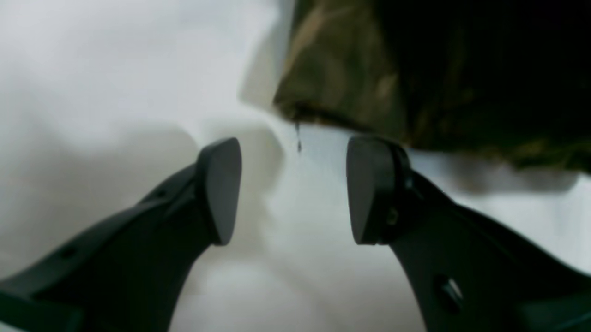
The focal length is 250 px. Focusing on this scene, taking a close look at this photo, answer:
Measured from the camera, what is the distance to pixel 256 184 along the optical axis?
16.9cm

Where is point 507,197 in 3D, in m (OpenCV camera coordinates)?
(0.151, 0.021, 0.181)

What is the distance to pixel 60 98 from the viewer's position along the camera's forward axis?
0.164m

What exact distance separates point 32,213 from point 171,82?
0.400 feet

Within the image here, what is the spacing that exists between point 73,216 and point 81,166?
0.032 metres

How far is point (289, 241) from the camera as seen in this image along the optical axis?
169 mm

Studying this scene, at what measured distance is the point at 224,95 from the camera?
0.170 m

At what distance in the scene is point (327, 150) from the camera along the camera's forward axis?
17.3 cm

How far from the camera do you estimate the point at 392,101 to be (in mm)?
168

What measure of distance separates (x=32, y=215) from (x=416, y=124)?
25.7 centimetres

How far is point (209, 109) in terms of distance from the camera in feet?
0.554

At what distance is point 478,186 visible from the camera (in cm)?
18.0

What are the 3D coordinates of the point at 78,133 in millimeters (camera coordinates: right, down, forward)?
(-146, -23, 163)

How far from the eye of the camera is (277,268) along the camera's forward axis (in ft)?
0.548

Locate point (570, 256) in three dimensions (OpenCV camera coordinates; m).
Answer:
(0.198, 0.065, 0.180)

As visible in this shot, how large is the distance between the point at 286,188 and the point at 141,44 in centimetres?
13.9

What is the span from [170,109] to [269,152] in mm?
72

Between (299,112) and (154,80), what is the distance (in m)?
0.100
